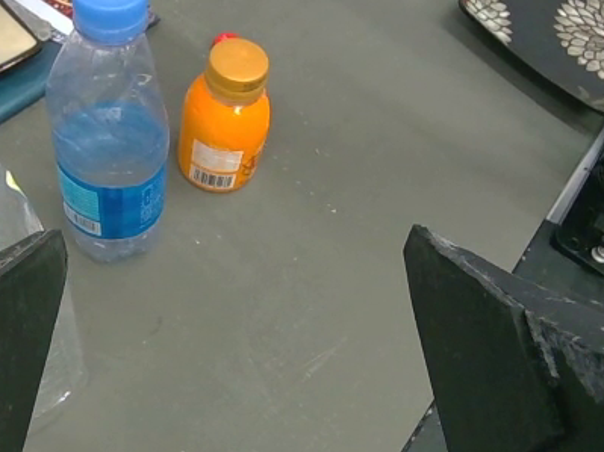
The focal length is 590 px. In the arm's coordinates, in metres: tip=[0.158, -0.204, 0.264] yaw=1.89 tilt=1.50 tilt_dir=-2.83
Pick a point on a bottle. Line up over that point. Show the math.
Bottle: pixel (105, 105)
Where the gripper would land: (177, 445)
Error right in the image ~ -0.051 m
Error up in the image ~ 0.115 m
Image right, in the arm's axes = (cos(yaw), sin(yaw)) = (cos(1.89), sin(1.89)) = (-0.314, 0.949)
Image up, in the arm's axes = (-sin(yaw), cos(yaw)) = (-0.949, -0.314)
Move = error right * image right + error up * image up = -0.051 * (-0.314, 0.949) + 0.115 * (-0.949, -0.314) = (-0.093, -0.085) m
Target = tip + move = (0.158, -0.204) + (-0.093, -0.085) = (0.065, -0.289) m
Length of the move = sqrt((-0.093)**2 + (-0.085)**2) = 0.126 m
Lined up to begin with (within 0.02 m)? 0.126 >= 0.02, so no
